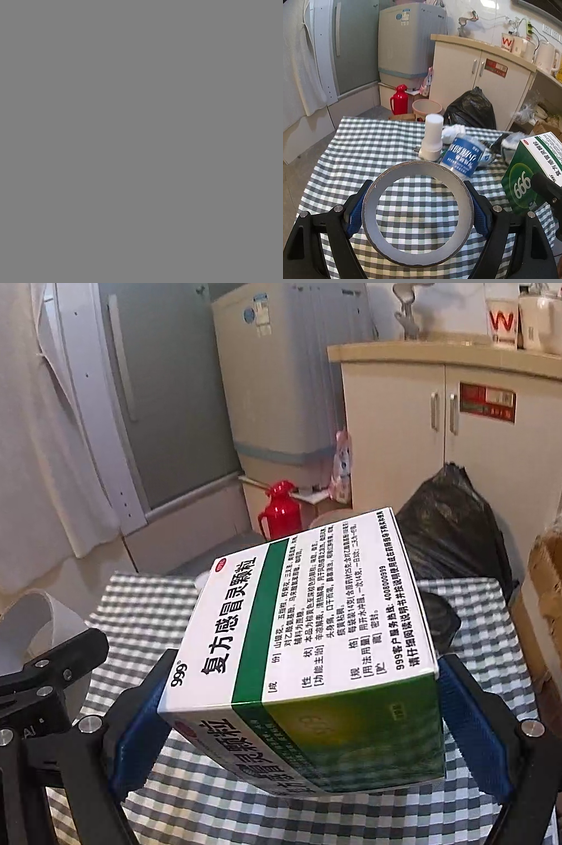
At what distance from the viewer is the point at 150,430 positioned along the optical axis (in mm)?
1208

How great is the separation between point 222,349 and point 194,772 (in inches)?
52.83

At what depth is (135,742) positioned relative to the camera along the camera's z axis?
0.246 ft

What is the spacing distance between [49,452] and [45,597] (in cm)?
106.0

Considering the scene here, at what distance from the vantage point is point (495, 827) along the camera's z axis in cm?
4.3

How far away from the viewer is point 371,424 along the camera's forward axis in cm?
94.3

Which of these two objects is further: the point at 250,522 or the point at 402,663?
the point at 250,522

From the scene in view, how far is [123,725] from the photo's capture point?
76 millimetres

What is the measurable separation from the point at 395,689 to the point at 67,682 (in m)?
0.136

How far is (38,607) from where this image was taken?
0.568 ft

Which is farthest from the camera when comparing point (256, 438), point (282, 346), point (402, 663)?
point (256, 438)

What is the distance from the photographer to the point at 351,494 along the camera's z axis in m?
1.167

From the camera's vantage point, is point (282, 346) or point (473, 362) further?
point (282, 346)

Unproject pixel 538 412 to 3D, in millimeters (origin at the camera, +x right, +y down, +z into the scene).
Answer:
(553, -333, 539)

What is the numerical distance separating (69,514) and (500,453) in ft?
4.321

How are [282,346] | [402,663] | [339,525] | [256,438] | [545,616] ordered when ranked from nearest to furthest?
1. [402,663]
2. [339,525]
3. [545,616]
4. [282,346]
5. [256,438]

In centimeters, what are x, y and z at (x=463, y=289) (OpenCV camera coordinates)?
(59.1, -94.2, 76.4)

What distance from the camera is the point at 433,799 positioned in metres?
0.202

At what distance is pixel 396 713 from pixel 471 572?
78.2 cm

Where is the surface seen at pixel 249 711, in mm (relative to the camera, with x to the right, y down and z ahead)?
(-8, 37, 82)

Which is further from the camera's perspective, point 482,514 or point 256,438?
point 256,438

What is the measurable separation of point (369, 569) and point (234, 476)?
4.867 feet

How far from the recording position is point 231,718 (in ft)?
0.280
